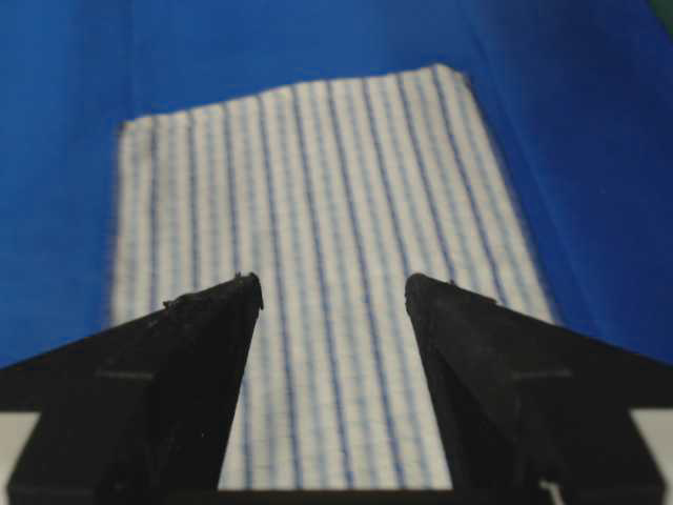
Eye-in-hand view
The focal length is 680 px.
**Which is farther away in this picture, the spot at pixel (460, 257) or the spot at pixel (607, 107)? Tell me briefly.**
The spot at pixel (607, 107), by depth.

**how far away is the spot at pixel (363, 144) from the camera in this shot
Measure in centimetres. Tell me briefly.**
49 centimetres from the camera.

**Say the depth of the spot at pixel (372, 219). Measure in centimetres. Tell me briefly.**
Close to 45 centimetres.

**Check which of the spot at pixel (423, 227) and the spot at pixel (303, 400) is farther from the camera. Tell me briefly.**
The spot at pixel (423, 227) is further away.

